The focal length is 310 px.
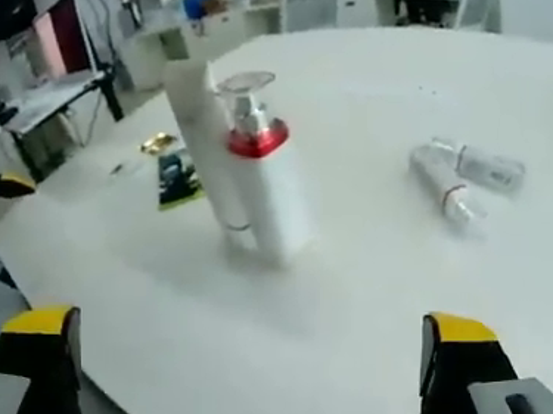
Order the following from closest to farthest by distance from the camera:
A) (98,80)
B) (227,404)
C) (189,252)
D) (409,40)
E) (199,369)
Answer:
1. (227,404)
2. (199,369)
3. (189,252)
4. (98,80)
5. (409,40)

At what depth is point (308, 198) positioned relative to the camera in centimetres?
34.8

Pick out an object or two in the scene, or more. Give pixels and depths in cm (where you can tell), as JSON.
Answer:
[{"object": "table", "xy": [518, 290]}, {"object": "tube", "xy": [201, 136], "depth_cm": 22.6}, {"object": "pump bottle", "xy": [260, 180], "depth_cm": 21.6}]

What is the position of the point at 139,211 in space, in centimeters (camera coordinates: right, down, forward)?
(-18.2, 0.9, 38.8)

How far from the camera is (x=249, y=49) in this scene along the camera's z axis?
0.979 m

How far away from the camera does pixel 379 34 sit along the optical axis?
2.757ft

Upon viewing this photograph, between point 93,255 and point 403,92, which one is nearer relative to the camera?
point 93,255

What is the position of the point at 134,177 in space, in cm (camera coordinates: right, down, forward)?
(-22.6, -4.4, 45.9)

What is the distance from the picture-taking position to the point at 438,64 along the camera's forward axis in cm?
58.2

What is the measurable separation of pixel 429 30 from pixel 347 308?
0.994 meters

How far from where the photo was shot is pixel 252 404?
0.625 feet

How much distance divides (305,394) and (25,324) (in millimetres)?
183

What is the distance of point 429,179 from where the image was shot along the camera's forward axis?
0.299 metres

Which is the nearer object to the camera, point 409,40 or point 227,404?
point 227,404

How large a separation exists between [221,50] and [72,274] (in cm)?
281.6

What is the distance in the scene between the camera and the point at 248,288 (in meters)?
0.271

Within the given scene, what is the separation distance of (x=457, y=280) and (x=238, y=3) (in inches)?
124.30

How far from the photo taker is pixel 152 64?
341.1 cm
